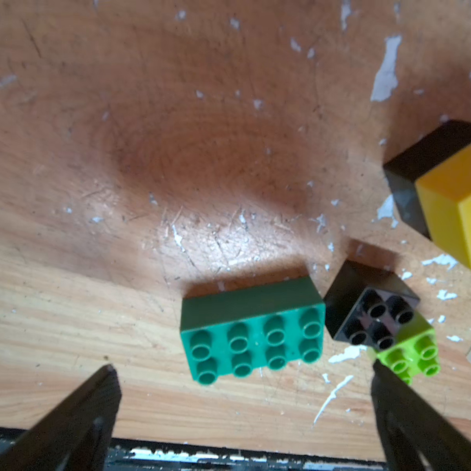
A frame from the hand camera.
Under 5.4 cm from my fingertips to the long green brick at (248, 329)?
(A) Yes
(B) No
(A)
